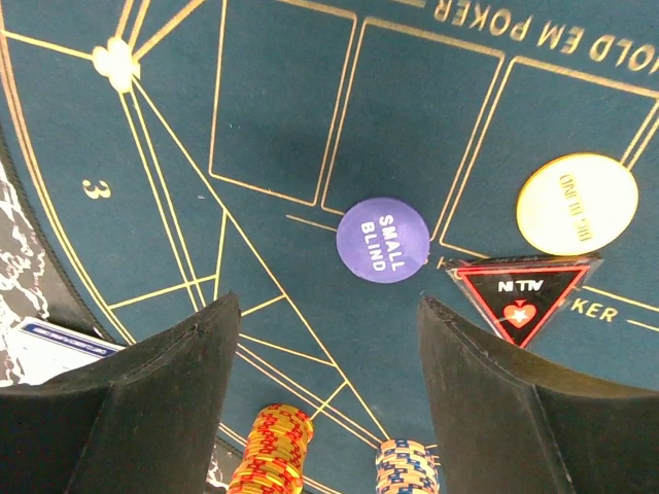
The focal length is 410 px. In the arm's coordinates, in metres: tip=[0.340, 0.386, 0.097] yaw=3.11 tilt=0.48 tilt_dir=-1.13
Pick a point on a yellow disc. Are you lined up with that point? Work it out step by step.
Yellow disc: pixel (578, 203)
Spot straight below the gripper: (357, 234)
Offset right in the picture ≈ 0.099 m
Offset up in the picture ≈ 0.025 m
Picture right, in the arm's axes = (cos(yaw), sin(yaw)) = (cos(3.11), sin(3.11)) = (-1.000, 0.032)
Picture up, in the arm's axes = (-sin(yaw), cos(yaw)) = (-0.032, -1.000)
Move = offset right × picture right + offset up × picture up = 0.099 × (-1.000, 0.032) + 0.025 × (-0.032, -1.000) = (-0.100, -0.022) m
Target = tip + move = (0.340, 0.386) + (-0.100, -0.022) = (0.240, 0.364) m
Distance to move = √((-0.100)² + (-0.022)²) = 0.102 m
Lined up (within 0.02 m)? 0.102 ≥ 0.02, so no
